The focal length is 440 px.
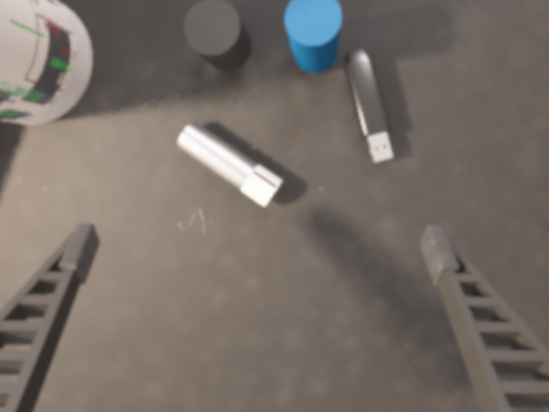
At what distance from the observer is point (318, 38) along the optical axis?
0.15 metres

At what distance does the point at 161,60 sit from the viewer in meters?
0.21

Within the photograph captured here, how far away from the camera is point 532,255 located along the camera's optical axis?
197 mm

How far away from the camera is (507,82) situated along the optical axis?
0.19 m

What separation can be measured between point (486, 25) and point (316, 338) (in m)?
0.16

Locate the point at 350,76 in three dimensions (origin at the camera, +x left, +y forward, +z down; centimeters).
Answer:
(-3.3, 18.9, -5.7)

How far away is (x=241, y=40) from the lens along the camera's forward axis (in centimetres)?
18.0

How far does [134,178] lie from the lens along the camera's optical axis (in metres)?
0.21

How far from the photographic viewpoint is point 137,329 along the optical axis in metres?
0.22

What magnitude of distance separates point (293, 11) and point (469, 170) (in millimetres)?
107

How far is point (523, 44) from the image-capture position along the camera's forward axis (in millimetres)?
190

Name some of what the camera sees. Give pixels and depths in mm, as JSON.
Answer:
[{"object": "battery", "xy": [228, 162], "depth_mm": 195}, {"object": "cylinder", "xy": [313, 29], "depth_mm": 154}, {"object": "cap", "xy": [217, 33], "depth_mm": 175}, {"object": "plug", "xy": [368, 103], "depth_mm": 188}]

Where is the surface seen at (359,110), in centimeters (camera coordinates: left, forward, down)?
(-3.7, 19.0, -4.2)
